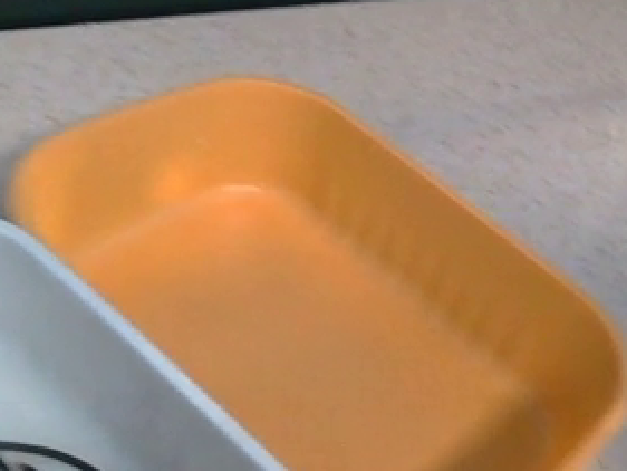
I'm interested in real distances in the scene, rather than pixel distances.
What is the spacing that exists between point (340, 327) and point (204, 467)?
0.416 feet

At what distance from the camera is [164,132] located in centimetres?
41.3

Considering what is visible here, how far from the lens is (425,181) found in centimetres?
39.8

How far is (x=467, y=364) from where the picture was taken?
402 mm

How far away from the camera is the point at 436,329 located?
1.360 ft

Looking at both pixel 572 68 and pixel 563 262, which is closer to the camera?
pixel 563 262

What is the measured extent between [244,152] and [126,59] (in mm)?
131

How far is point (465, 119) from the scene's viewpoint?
0.557 m

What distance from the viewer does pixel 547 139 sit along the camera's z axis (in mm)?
558

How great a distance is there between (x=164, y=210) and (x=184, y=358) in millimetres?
85

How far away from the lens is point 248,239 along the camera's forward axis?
439mm

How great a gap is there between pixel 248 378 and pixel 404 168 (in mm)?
118

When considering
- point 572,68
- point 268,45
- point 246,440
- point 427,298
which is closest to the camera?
point 246,440

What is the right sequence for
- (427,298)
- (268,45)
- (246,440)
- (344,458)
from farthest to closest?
(268,45), (427,298), (344,458), (246,440)

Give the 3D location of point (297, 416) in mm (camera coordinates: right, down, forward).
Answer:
(-6, 76, 369)

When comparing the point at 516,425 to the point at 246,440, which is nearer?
the point at 246,440

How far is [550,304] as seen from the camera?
1.215 feet

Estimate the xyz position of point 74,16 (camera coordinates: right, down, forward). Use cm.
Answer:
(-14.1, -13.1, 55.8)

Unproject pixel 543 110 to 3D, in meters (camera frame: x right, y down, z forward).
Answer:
(0.157, -0.085, 0.581)

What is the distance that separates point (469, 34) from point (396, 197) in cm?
26.9

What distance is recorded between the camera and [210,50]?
55.8 centimetres

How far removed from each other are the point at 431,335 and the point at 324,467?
0.092 m

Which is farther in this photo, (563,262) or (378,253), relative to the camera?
(563,262)
